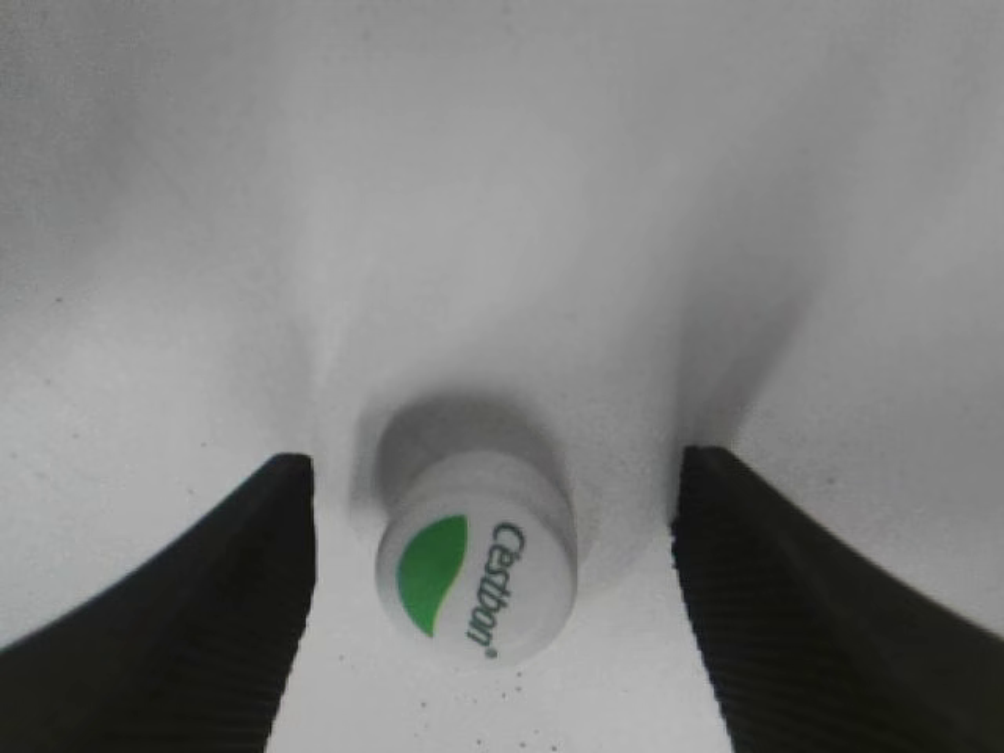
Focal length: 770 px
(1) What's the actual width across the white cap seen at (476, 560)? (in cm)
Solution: 2.9
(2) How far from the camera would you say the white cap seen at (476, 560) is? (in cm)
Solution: 11.2
